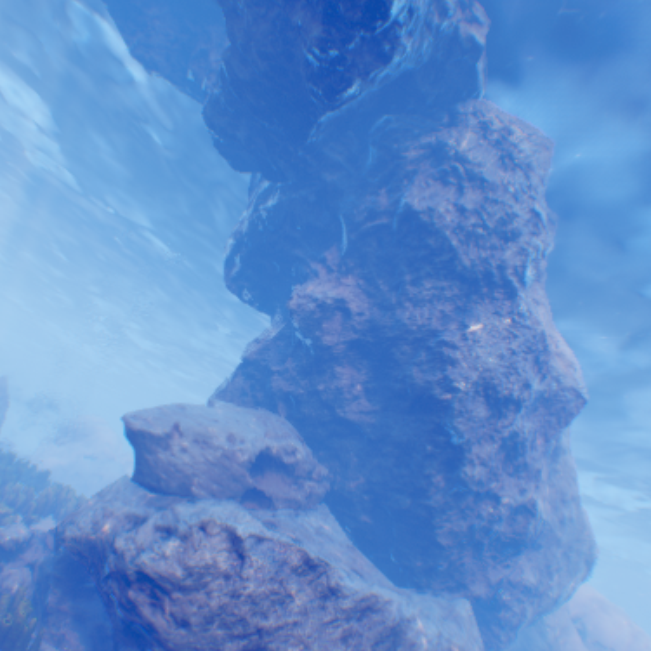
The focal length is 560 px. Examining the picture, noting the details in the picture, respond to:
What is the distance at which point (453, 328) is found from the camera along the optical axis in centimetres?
1045

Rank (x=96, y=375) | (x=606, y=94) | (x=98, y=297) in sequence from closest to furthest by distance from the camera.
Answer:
(x=606, y=94)
(x=98, y=297)
(x=96, y=375)

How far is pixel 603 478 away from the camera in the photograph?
1095 inches

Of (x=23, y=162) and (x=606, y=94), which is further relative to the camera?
(x=23, y=162)

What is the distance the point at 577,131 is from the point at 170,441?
10.0 m

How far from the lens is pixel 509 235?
34.8 feet

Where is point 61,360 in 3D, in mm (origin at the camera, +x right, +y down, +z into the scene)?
(-34617, 4586, 70387)

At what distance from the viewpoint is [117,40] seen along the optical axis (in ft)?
47.7

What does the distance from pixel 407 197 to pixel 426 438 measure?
4609mm

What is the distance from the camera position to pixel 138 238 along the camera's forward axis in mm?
25409

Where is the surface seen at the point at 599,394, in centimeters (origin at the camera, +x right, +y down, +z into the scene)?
(985, 255, 2071)

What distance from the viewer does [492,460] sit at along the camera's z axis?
415 inches

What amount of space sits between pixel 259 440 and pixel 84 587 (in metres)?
3.89

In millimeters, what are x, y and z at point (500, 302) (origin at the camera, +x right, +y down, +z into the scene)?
(3240, -406, 10637)

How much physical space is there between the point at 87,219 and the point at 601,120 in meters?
22.2

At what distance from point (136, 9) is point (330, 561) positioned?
1168cm

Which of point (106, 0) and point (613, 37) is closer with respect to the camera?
point (613, 37)

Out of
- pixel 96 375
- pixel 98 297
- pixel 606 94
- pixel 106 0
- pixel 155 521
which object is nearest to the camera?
pixel 155 521

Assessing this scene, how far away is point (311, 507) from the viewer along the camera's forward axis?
35.7 ft

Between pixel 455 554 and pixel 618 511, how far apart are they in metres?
25.0

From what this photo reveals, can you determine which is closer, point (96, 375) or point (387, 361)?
point (387, 361)

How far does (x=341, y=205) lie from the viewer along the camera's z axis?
11821mm

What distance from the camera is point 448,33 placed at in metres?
9.61
